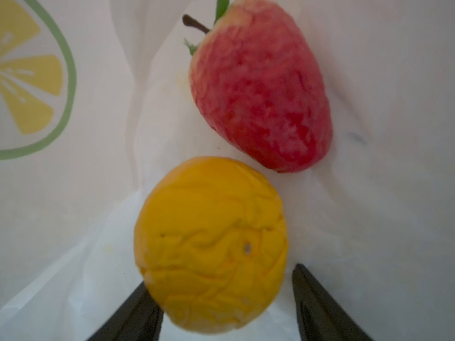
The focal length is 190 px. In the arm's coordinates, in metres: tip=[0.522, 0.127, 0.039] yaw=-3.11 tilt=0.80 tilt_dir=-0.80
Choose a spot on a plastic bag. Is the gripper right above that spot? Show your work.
Plastic bag: pixel (391, 216)
Where the gripper would land: (227, 274)
Error right in the picture ≈ 0.067 m
Error up in the picture ≈ 0.029 m
Picture right, in the arm's axes = (cos(yaw), sin(yaw)) = (cos(-3.11), sin(-3.11)) = (-1.000, -0.032)
Picture up, in the arm's axes = (-sin(yaw), cos(yaw)) = (0.032, -1.000)
Move = error right × picture right + error up × picture up = 0.067 × (-1.000, -0.032) + 0.029 × (0.032, -1.000) = (-0.066, -0.031) m
New position = tip + move = (0.522, 0.127) + (-0.066, -0.031) = (0.456, 0.096) m
Length of the move = √((-0.066)² + (-0.031)²) = 0.073 m
Lined up (within 0.02 m)? 0.073 ≥ 0.02, so no
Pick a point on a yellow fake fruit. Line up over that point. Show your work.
Yellow fake fruit: pixel (213, 265)
Where the gripper would land: (227, 274)
Error right in the picture ≈ 0.014 m (measured parallel to the ground, though from here the point appears left of the landing spot)
Error up in the picture ≈ 0.017 m
Picture right, in the arm's axes = (cos(yaw), sin(yaw)) = (cos(-3.11), sin(-3.11)) = (-1.000, -0.032)
Picture up, in the arm's axes = (-sin(yaw), cos(yaw)) = (0.032, -1.000)
Move = error right × picture right + error up × picture up = 0.014 × (-1.000, -0.032) + 0.017 × (0.032, -1.000) = (-0.013, -0.017) m
New position = tip + move = (0.522, 0.127) + (-0.013, -0.017) = (0.509, 0.110) m
Length of the move = √((-0.013)² + (-0.017)²) = 0.021 m
Lined up before the move (within 0.02 m)? 0.021 ≥ 0.02, so no
